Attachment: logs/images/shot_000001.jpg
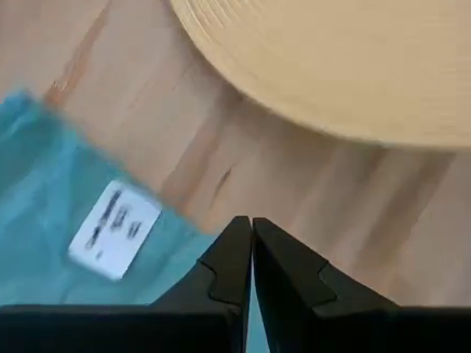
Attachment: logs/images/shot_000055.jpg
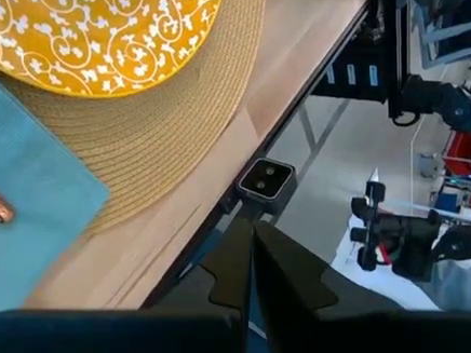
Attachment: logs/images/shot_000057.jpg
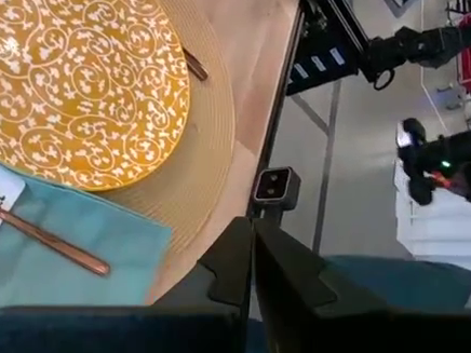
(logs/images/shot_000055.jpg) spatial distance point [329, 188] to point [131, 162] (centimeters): 246.6
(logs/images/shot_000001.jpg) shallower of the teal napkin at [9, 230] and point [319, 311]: point [319, 311]
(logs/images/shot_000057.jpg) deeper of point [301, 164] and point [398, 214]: point [398, 214]
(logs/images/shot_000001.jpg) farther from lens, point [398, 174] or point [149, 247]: point [398, 174]
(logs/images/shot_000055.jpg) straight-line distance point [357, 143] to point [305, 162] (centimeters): 86.2
